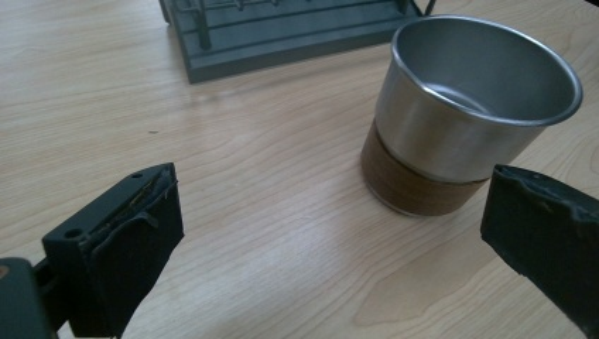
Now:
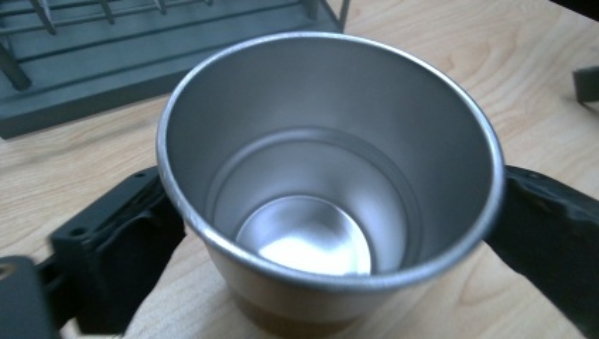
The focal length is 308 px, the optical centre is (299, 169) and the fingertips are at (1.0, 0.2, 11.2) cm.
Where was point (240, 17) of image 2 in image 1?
[345, 8]
